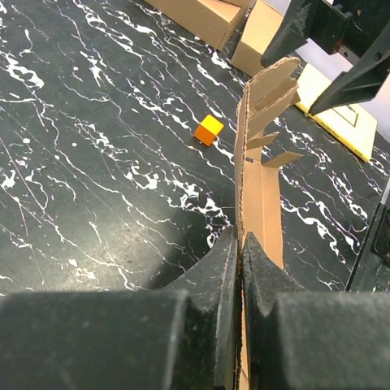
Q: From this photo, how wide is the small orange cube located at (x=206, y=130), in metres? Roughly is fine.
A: 0.03 metres
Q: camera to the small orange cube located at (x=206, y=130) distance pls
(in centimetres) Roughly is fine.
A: 46 centimetres
